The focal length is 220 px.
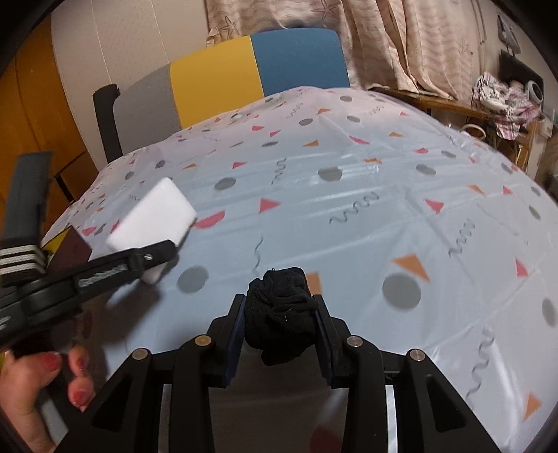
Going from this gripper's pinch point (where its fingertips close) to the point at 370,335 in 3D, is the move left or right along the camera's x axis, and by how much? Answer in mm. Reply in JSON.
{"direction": "right", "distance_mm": 57}

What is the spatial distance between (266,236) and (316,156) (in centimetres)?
16.7

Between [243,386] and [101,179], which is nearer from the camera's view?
[243,386]

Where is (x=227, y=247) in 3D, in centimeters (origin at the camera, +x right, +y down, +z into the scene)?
(-4.5, 0.4, 19.2)

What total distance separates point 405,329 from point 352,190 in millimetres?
158

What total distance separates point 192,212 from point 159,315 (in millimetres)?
114

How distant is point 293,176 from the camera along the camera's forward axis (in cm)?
26.0

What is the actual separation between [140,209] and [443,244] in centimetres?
27.3

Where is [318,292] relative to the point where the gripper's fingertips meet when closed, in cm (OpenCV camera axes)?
(2.8, -0.2, 1.8)

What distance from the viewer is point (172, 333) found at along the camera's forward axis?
0.136m

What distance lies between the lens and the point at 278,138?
37.5cm

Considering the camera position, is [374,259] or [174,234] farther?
[174,234]

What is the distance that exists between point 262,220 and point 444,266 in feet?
0.573

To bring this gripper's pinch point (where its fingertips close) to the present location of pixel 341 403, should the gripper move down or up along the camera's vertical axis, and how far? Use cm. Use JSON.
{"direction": "down", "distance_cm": 5.1}

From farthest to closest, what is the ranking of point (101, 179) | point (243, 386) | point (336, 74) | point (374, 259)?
point (336, 74) > point (101, 179) > point (374, 259) > point (243, 386)

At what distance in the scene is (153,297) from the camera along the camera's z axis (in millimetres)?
161

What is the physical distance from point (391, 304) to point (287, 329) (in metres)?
0.084

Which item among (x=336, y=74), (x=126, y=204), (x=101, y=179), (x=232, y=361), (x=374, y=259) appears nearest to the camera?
(x=232, y=361)

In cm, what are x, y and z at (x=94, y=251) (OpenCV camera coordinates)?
(-26.9, 1.1, 23.0)

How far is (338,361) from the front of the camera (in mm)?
66

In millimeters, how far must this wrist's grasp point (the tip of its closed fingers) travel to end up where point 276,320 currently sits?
39

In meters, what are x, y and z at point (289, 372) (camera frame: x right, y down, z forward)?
(0.007, 0.075, 0.109)

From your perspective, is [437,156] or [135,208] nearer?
[135,208]

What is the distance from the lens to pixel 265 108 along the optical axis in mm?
560

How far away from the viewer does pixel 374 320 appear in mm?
123

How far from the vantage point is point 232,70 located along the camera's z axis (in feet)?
2.133

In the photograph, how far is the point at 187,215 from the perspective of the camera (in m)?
0.207
